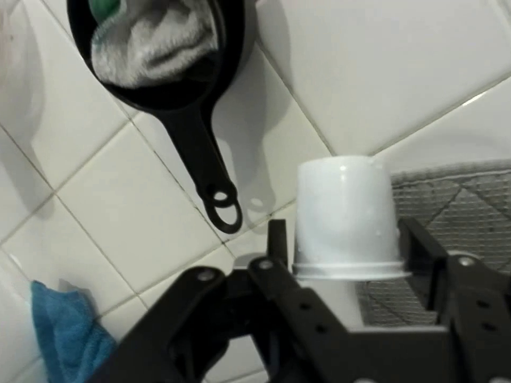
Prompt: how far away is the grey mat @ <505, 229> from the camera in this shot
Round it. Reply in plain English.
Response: 22 cm, roughly.

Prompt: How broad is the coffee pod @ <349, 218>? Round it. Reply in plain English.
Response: Best guess: 4 cm.

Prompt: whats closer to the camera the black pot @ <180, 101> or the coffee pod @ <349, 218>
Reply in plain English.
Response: Pretty sure it's the coffee pod.

